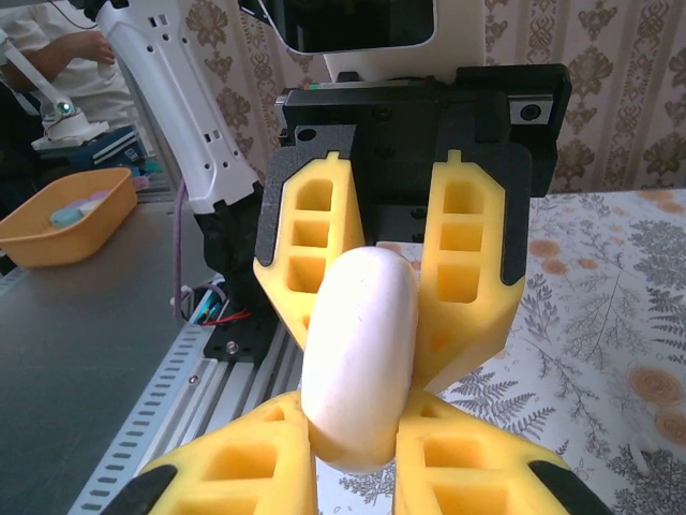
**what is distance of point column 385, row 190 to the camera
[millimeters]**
155

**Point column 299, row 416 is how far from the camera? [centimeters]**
8.1

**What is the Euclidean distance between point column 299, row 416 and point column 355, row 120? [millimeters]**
94

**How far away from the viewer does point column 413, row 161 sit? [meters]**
0.144

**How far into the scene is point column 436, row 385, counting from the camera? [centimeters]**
10.4

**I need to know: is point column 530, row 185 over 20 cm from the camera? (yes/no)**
No.

